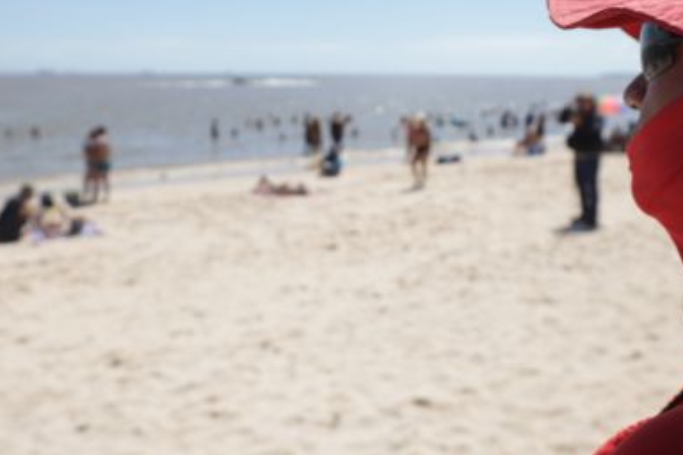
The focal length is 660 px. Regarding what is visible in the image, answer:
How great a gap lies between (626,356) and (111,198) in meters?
15.8

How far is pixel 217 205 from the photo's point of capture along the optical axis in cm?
1509

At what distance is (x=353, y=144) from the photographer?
4148 cm

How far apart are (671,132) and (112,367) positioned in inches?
231

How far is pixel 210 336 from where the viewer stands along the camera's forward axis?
6.79 metres

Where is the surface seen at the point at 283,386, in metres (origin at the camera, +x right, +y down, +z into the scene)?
(-0.48, 1.29, 5.63)

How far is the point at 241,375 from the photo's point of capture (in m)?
5.86

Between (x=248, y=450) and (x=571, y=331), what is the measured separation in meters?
3.39

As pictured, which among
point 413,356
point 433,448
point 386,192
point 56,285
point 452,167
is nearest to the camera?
point 433,448

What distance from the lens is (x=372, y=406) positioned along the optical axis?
5.22m

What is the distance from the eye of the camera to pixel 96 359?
20.8 feet

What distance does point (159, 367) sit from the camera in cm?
612

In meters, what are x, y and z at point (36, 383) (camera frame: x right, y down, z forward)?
(-2.65, 1.32, 5.89)

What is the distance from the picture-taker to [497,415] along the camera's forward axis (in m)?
5.00

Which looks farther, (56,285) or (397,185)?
(397,185)

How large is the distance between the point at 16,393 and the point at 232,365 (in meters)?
1.79

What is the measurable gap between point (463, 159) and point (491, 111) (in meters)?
52.8

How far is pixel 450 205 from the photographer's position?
44.2ft

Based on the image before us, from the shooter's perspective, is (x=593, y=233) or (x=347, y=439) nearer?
(x=347, y=439)

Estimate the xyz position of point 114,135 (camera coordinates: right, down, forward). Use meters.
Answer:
(-15.26, -6.25, 43.82)

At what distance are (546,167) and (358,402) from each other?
16961mm

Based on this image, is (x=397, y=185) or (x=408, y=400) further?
(x=397, y=185)

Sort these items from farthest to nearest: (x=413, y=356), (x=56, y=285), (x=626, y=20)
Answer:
(x=56, y=285) > (x=413, y=356) > (x=626, y=20)
